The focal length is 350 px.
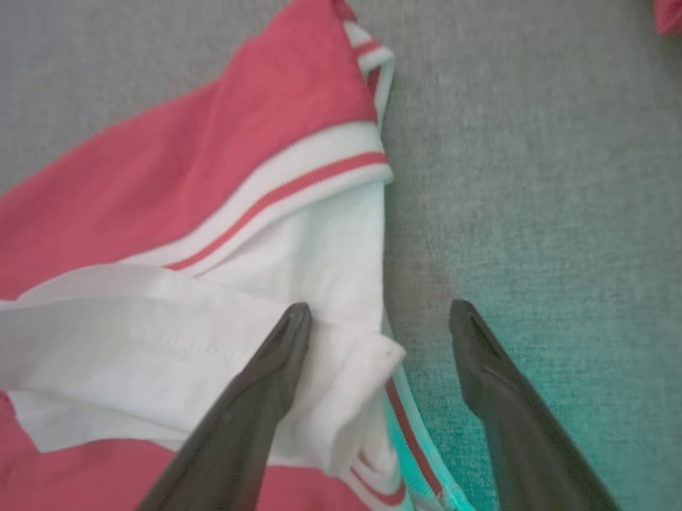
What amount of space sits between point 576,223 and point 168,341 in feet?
0.433

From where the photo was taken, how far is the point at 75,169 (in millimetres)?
146

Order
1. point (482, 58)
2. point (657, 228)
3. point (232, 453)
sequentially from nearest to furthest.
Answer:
point (232, 453)
point (657, 228)
point (482, 58)

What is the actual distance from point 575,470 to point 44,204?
0.643 ft

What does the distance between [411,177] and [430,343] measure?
0.054 meters

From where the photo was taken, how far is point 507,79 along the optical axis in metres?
0.108

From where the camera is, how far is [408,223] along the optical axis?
0.112 m

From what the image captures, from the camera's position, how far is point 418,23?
11.9 centimetres

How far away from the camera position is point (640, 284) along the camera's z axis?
0.090 m

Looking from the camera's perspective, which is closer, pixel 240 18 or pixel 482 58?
pixel 482 58

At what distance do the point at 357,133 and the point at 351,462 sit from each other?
0.094 meters

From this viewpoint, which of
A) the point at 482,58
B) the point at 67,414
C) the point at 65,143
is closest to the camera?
the point at 482,58

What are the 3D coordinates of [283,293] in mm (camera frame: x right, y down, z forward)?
(-17, 12, 108)

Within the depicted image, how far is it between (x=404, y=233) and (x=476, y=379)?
5.1 centimetres

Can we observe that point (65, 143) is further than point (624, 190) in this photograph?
Yes

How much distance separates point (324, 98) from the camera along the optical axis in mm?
103

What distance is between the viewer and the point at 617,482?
0.286 ft

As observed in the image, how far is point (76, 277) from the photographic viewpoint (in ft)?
0.430

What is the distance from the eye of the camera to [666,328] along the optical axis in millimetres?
87

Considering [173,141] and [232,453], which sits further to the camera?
[173,141]

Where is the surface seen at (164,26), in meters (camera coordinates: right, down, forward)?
(-0.072, -0.094, 0.153)

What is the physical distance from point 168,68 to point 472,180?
0.418 ft

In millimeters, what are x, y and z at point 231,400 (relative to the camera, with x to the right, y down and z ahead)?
(-22, 30, 71)
